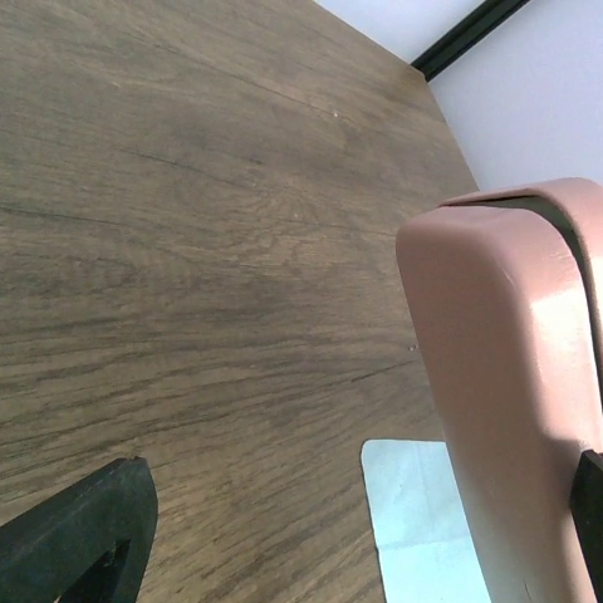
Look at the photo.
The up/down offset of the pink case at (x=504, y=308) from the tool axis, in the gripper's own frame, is 3 centimetres up.
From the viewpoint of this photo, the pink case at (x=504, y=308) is 9 centimetres away.
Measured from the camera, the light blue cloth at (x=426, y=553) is 29 centimetres away.
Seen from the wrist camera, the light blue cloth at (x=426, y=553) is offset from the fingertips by 4 centimetres to the right.
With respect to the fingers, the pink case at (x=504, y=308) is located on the right.
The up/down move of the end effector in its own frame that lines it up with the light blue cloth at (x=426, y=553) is 18 centimetres down.
